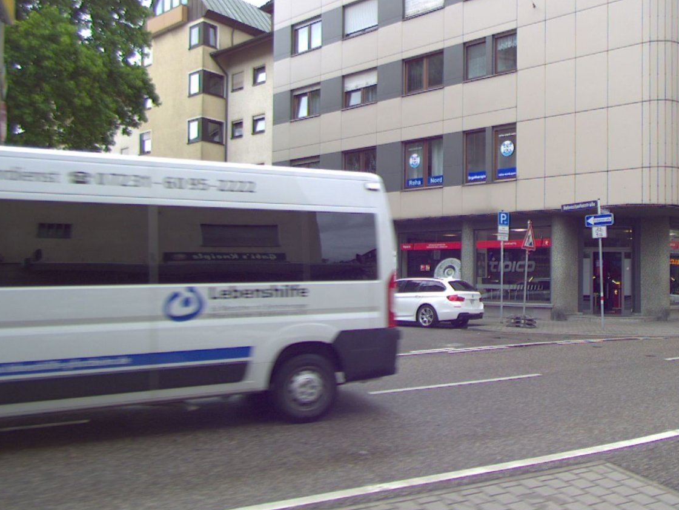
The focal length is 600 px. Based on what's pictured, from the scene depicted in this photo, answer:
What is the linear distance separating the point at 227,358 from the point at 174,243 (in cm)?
110

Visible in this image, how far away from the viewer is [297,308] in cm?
589

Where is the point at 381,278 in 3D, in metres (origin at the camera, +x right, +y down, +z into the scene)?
(0.44, 0.23, 6.18)

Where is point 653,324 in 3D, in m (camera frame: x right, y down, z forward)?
(9.07, 1.94, 16.10)

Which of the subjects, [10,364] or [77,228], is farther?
[77,228]

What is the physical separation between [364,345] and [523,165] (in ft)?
51.5

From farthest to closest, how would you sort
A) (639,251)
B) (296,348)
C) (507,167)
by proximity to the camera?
(507,167) > (639,251) > (296,348)

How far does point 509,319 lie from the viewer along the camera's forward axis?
55.0 feet

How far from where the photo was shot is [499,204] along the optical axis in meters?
21.0

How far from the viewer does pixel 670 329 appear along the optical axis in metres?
15.1

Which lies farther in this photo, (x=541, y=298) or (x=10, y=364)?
(x=541, y=298)

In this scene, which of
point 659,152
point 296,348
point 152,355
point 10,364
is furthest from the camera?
point 659,152

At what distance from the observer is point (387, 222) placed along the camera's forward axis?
6295mm

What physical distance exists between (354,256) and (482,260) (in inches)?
684

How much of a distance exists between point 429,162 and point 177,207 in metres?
19.2

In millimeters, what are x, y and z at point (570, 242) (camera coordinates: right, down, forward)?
(7871, -400, 19463)

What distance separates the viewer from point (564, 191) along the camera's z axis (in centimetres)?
1914

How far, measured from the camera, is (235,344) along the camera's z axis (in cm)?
569

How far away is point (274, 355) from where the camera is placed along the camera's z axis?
583 cm

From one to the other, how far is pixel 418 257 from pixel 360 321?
90 cm

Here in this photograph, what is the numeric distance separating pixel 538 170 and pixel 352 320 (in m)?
15.7

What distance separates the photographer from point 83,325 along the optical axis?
17.4 feet

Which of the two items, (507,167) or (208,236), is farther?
(507,167)
